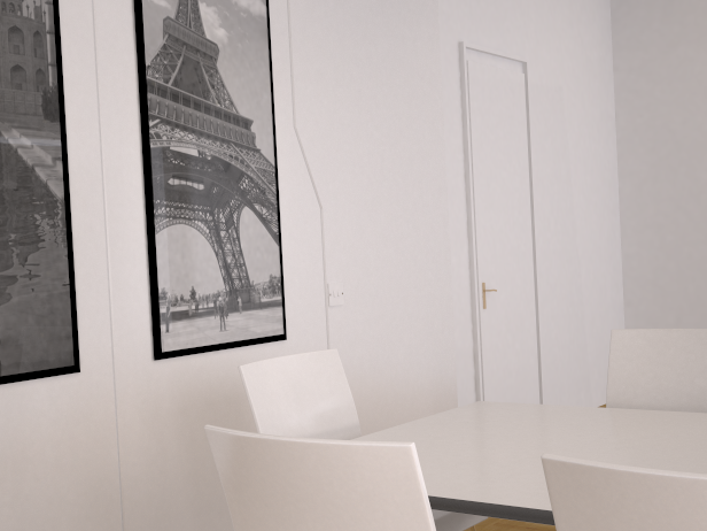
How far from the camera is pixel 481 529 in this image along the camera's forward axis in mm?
4487

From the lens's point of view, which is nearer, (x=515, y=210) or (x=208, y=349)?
(x=208, y=349)

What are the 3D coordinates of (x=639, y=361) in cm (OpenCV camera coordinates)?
(98, 33, 353)

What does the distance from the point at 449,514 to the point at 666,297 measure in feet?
17.9

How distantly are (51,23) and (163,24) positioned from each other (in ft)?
1.76

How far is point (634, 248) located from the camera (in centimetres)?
806

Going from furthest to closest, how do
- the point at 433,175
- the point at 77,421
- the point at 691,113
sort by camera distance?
1. the point at 691,113
2. the point at 433,175
3. the point at 77,421

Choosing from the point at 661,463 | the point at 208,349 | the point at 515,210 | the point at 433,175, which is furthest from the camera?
the point at 515,210

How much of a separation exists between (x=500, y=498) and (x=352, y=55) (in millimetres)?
3197

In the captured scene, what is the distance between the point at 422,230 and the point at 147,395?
82.7 inches

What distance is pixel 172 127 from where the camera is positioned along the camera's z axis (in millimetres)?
3891

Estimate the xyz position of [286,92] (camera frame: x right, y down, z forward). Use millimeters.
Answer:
(-298, -762, 4496)

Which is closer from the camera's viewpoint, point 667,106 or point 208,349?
point 208,349

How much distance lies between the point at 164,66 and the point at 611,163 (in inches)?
195

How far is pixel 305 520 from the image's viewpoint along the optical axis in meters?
1.84

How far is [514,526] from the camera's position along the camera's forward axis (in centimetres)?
450

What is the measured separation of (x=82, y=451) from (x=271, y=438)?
191 cm

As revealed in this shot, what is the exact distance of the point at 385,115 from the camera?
16.8ft

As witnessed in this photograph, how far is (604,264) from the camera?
783 cm

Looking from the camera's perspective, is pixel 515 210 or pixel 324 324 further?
pixel 515 210

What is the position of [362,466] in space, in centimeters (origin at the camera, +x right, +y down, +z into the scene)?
(1, 34, 172)

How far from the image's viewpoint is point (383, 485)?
172cm

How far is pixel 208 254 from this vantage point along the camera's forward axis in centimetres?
403
